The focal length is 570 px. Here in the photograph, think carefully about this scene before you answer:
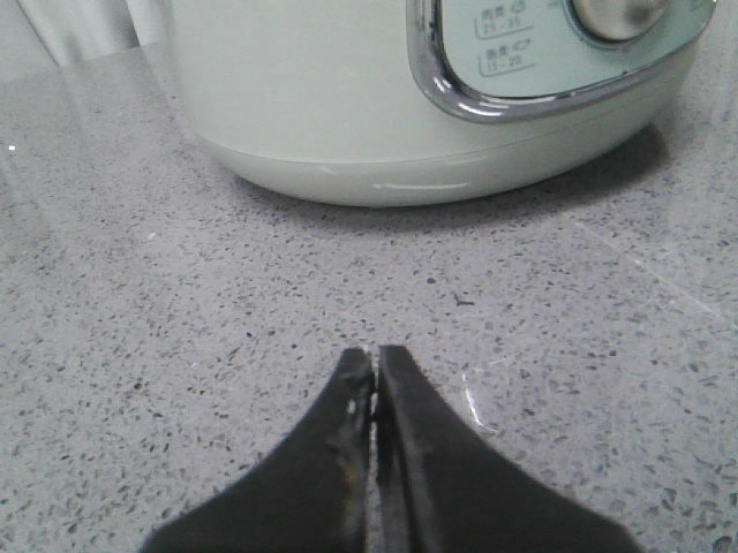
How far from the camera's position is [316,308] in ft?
0.678

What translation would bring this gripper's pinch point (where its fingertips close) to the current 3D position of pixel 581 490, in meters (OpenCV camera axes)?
(0.051, 0.023, 0.020)

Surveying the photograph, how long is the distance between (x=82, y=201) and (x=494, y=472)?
0.307 m

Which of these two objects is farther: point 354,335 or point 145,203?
point 145,203

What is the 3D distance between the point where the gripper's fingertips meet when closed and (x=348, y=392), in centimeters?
2.7

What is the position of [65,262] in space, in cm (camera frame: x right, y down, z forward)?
(-14.0, 0.4, 26.5)

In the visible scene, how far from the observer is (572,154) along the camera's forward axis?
214mm

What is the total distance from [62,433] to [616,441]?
162 mm

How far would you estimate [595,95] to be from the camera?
0.192 meters

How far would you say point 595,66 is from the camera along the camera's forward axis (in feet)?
0.608

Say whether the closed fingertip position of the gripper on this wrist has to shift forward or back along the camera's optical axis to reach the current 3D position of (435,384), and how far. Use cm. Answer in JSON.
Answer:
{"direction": "forward", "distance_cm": 5.3}

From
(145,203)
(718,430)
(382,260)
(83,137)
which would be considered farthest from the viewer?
(83,137)

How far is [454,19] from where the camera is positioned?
17.1 cm

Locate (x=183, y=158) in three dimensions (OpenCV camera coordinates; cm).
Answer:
(-11.1, -5.7, 34.1)

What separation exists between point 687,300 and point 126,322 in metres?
0.197

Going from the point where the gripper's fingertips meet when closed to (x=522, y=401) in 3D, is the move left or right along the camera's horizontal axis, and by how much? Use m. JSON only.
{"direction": "right", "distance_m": 0.043}

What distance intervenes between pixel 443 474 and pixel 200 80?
0.200 meters

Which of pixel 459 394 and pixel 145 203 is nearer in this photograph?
pixel 459 394

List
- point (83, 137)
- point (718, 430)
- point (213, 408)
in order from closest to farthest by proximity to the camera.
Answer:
1. point (718, 430)
2. point (213, 408)
3. point (83, 137)

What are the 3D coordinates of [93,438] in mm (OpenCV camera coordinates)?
(-84, 56, 175)

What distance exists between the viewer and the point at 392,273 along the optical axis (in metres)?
0.215

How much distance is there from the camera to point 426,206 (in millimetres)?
249

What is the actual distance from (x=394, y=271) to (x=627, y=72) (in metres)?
0.105

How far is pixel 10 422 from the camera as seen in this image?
18.7cm

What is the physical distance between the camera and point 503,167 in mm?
209

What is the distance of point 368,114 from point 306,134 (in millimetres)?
26

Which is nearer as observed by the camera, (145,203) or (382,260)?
(382,260)
